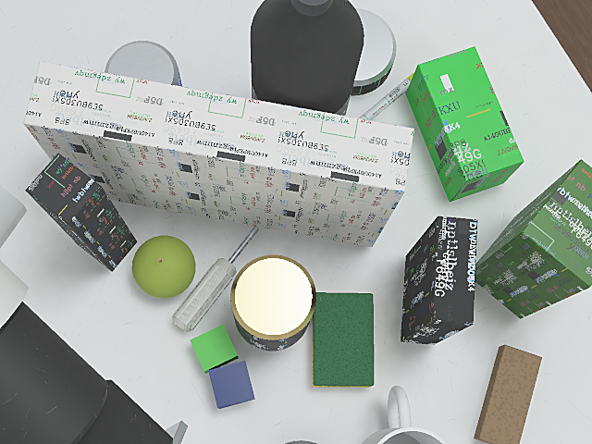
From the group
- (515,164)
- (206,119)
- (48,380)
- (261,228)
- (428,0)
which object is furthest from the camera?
(428,0)

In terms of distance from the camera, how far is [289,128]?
0.695m

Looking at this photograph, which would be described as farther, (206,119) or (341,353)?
(341,353)

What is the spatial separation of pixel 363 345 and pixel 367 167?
21.9cm

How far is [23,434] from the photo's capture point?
41.5cm

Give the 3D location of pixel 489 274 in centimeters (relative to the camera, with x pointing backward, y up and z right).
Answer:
(-83.5, -4.9, 18.1)

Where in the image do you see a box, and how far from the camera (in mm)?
(82, 211), 685 mm

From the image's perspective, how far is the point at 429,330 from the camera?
76.8 cm

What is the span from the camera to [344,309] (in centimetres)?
84.9

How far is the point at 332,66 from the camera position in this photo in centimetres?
66.7

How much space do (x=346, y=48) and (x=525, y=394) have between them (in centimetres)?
38.2

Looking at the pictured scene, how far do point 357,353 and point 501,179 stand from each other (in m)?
0.225

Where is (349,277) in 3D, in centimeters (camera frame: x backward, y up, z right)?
(-88.2, -5.4, 5.2)

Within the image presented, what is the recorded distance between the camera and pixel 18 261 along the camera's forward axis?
87.3cm

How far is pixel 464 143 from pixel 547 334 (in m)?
0.207

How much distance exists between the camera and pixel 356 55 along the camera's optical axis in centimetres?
68.1

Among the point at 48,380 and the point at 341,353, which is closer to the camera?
the point at 48,380

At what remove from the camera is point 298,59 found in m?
0.658
